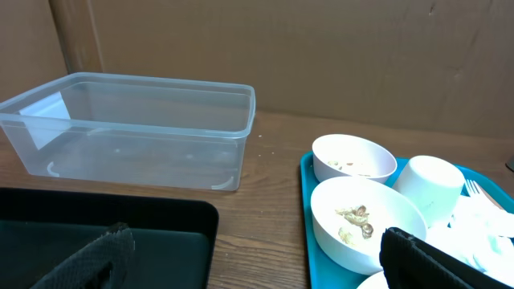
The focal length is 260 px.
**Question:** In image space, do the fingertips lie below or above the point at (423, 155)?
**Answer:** below

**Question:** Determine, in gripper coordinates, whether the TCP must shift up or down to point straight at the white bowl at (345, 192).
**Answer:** down

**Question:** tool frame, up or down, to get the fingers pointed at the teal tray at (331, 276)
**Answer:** down

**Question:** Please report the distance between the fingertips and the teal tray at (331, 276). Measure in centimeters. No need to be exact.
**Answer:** 21 cm

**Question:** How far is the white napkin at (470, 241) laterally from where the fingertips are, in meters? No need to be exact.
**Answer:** 0.24 m to the right

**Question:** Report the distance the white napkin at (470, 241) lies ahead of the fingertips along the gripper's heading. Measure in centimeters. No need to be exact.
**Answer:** 14 cm

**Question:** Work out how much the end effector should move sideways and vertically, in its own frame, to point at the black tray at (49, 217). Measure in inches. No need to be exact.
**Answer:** 9 in to the left and 5 in down

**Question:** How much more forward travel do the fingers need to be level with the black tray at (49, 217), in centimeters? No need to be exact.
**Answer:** 15 cm

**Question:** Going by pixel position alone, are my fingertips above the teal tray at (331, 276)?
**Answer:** yes

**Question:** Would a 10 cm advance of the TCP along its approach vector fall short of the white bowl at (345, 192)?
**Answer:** yes

